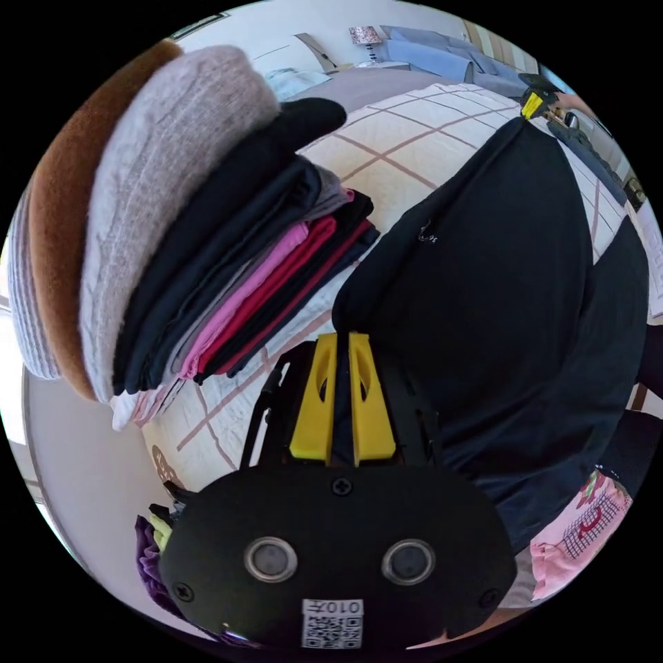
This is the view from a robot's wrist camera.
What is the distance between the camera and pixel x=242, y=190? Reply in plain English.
About 104 mm from the camera.
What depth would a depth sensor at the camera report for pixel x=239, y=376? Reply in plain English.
Around 315 mm.
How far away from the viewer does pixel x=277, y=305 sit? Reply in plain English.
The camera is 247 mm from pixel x=277, y=305.
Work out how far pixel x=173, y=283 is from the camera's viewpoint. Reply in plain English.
Around 121 mm.
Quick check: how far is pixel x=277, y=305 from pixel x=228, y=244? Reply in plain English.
That's roughly 124 mm.
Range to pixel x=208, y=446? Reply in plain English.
The depth is 326 mm.
